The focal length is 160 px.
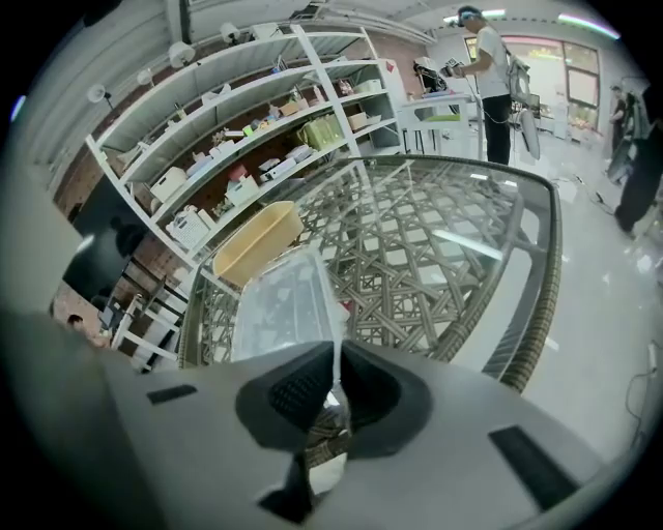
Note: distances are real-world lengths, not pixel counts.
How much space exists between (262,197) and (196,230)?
0.707 m

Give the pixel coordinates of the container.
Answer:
(277,306)

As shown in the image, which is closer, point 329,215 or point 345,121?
point 329,215

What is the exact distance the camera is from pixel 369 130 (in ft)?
5.054

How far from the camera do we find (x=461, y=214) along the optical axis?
0.535ft

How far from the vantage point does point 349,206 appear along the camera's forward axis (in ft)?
0.911

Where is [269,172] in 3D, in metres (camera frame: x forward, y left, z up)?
(1.134, 0.563, 0.750)

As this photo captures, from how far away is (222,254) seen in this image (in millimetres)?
255

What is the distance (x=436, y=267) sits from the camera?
0.139 m

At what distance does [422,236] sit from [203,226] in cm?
145.1

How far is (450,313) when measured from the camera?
4.26 inches

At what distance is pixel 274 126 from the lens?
991 millimetres

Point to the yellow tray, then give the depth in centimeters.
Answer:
[256, 243], 20.0 centimeters

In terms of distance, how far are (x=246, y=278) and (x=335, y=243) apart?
139mm

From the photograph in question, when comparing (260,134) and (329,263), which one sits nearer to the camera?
(329,263)

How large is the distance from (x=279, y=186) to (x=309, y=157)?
1.600ft

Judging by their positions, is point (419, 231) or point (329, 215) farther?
point (329, 215)

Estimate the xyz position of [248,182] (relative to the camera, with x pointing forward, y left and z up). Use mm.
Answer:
(1038, 695, 620)

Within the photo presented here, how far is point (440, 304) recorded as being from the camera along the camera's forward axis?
11.6 centimetres
